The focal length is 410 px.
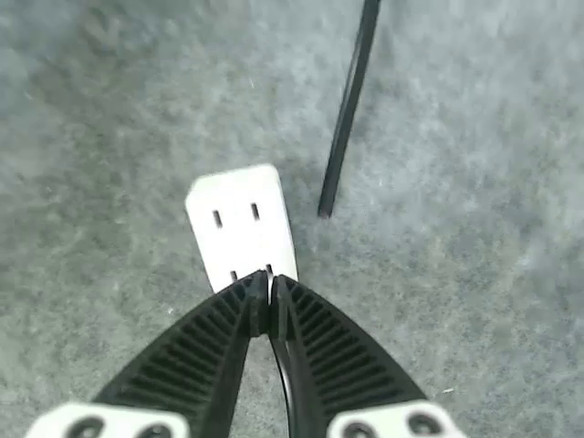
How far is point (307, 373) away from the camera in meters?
0.090

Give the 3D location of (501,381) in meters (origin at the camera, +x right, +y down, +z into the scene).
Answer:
(0.082, 0.067, 0.170)

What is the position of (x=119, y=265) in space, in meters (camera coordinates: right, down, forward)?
(-0.069, 0.017, 0.157)

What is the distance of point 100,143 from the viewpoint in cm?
14.9

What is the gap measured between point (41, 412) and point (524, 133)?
21.8 cm

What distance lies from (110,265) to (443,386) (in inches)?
5.54

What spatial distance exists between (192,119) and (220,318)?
77mm

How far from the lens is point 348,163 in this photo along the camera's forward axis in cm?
15.2

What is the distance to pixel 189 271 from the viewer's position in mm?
158

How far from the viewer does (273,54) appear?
0.473ft

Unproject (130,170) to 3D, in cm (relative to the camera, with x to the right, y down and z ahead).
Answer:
(-6.3, -1.8, 15.1)

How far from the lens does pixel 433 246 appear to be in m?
0.159

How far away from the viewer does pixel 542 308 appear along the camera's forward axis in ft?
0.540

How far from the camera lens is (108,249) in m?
0.156

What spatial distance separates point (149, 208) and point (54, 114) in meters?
0.046

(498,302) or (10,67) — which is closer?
(10,67)

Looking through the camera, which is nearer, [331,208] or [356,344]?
[356,344]

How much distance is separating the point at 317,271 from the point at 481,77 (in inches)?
3.65

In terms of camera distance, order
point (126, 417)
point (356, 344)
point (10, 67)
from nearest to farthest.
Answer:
point (126, 417), point (356, 344), point (10, 67)

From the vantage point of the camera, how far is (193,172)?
151 mm

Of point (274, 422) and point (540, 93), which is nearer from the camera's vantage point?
point (540, 93)

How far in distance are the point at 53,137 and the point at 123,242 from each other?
0.044m

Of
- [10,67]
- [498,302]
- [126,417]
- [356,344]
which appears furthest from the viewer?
[498,302]
